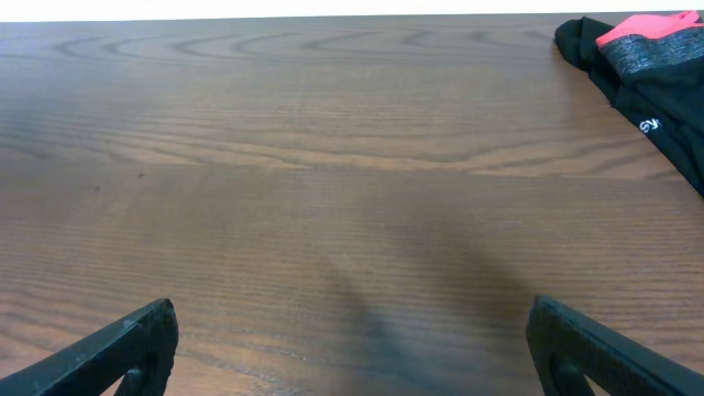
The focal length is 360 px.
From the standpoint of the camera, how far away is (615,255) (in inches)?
9.63

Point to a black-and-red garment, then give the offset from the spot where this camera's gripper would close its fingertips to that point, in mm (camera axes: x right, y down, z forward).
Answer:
(649, 66), offset (276, -154, 229)

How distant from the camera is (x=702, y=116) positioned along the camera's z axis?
295mm

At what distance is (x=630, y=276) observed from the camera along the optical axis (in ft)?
0.765

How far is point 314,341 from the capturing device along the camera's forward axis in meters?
0.217

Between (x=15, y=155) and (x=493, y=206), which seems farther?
(x=15, y=155)

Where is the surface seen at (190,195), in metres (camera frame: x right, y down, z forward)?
(-0.136, -0.001, 0.308)

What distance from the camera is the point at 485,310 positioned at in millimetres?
224

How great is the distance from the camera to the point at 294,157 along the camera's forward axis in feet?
1.092

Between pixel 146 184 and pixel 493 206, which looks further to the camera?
pixel 146 184

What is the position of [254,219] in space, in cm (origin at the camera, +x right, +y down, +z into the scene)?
(-7.5, 1.8, 28.5)

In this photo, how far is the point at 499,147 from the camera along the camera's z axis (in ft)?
1.070

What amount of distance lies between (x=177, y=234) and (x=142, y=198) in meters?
0.061

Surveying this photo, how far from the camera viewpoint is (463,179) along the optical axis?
11.87 inches

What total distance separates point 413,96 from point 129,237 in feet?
0.993

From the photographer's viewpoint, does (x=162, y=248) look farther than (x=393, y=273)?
Yes

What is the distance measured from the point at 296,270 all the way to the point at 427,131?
0.615 feet

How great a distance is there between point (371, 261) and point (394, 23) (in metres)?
0.404
